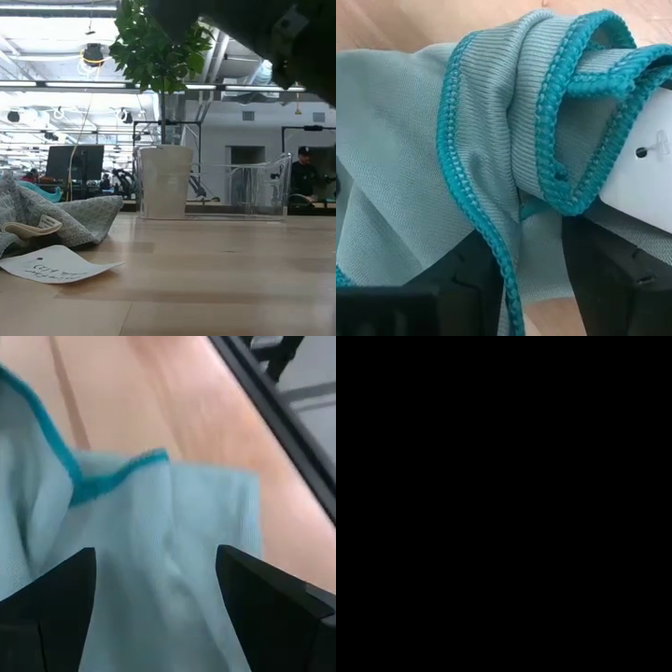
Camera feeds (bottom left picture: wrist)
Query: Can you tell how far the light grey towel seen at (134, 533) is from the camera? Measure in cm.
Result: The camera is 12.9 cm from the light grey towel seen at (134, 533).
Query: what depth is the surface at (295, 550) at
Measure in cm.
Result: Looks like 14.6 cm.
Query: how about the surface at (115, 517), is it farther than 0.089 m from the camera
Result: yes
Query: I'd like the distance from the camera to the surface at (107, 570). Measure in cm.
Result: It's about 12.2 cm away.
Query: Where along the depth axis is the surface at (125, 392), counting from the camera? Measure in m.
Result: It's about 0.178 m away.
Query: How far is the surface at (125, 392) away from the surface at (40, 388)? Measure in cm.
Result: Around 5.0 cm.
